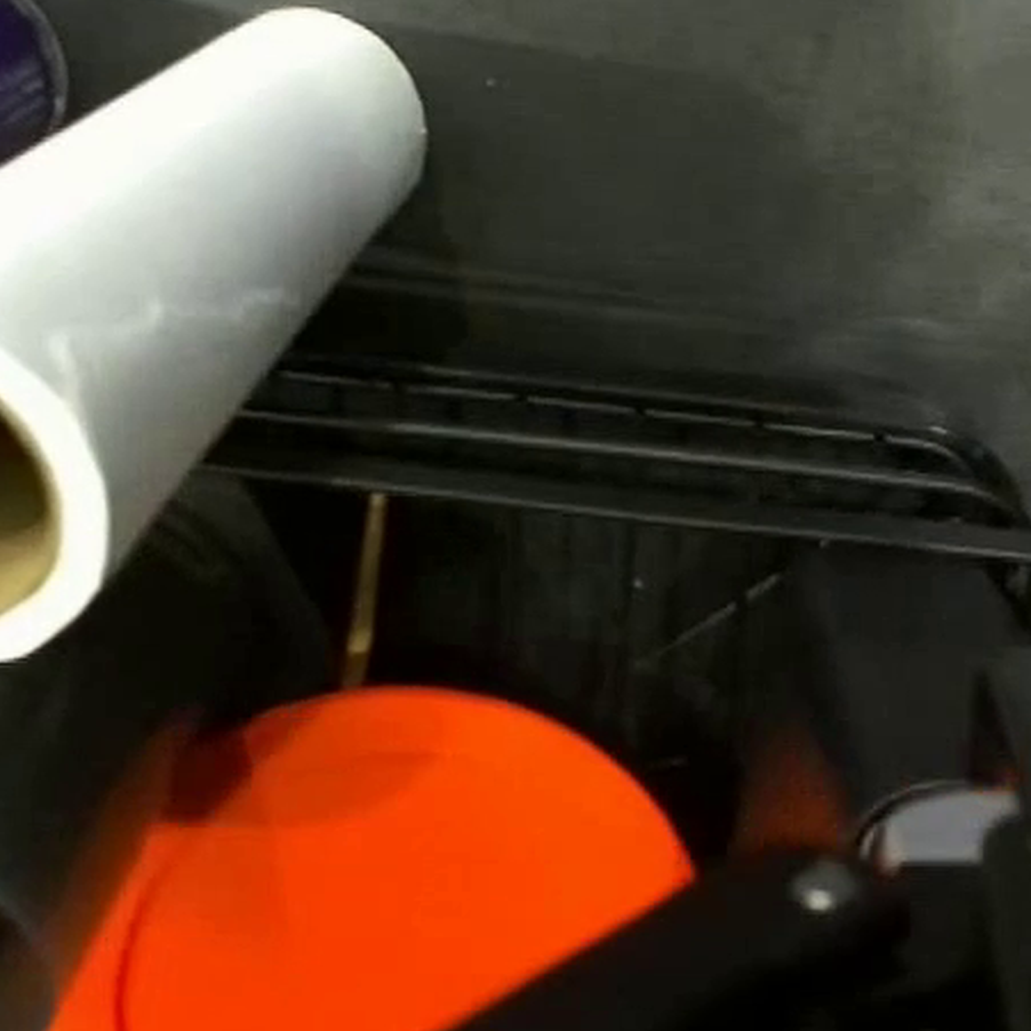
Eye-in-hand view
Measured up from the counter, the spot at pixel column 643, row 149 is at 0 millimetres.
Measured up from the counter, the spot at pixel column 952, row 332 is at 0 millimetres.
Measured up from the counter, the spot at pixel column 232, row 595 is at 63 millimetres.
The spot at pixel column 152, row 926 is 89 millimetres above the counter.
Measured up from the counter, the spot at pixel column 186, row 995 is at 91 millimetres.
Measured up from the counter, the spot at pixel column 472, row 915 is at 75 millimetres.
